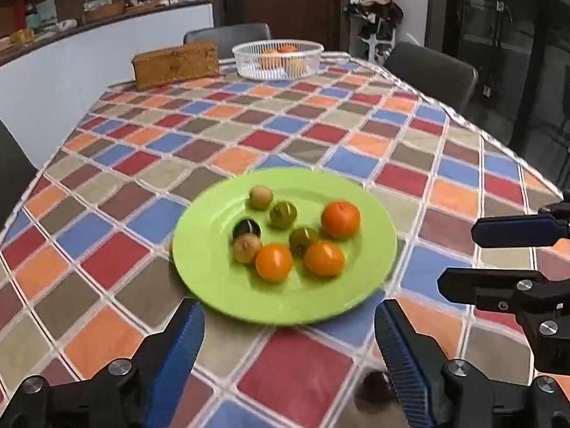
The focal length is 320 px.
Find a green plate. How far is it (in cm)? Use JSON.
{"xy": [227, 285], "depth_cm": 27.2}
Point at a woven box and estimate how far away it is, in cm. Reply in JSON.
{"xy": [189, 61], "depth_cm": 81.8}
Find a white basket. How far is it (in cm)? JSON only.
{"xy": [256, 59], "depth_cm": 76.2}
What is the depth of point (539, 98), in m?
1.063
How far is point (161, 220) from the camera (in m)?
0.361
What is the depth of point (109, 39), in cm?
146.5
